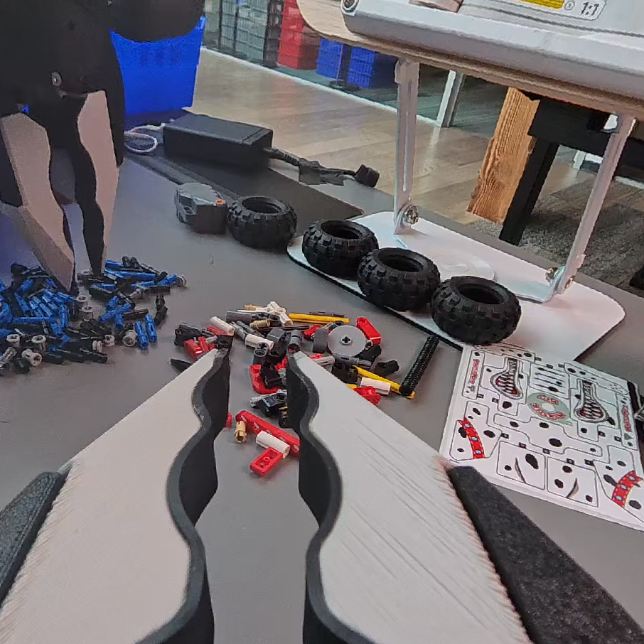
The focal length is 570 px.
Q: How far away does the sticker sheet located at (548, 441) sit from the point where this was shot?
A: ~31.3 cm
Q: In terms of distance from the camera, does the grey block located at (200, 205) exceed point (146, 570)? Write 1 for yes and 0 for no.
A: 1
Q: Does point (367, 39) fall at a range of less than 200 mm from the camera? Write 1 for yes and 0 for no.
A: 0
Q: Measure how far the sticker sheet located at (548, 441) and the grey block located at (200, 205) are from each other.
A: ~30.6 cm
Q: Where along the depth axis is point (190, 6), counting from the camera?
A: ~23.9 cm
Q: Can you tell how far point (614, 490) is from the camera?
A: ~28.7 cm
